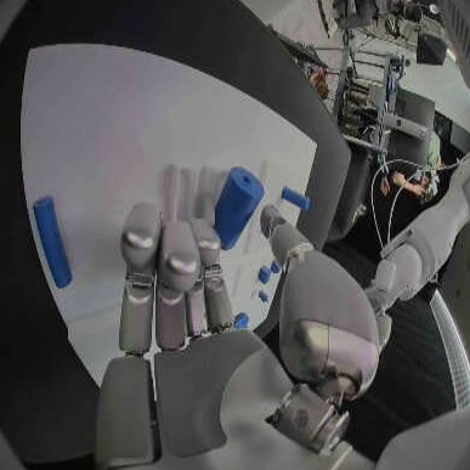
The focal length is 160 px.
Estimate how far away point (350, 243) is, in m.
2.603
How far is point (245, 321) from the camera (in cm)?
30.5
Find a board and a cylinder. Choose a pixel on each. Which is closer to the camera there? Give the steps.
Board: pixel (119, 117), depth ≈ 8.1 cm
Cylinder: pixel (238, 204), depth ≈ 13.6 cm
Compare the depths: 8.1 < 13.6
Closer to the camera: board
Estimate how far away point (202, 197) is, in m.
0.151
